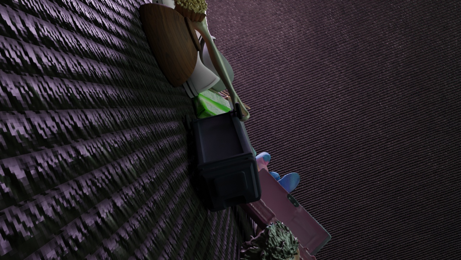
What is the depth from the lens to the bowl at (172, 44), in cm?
57.4
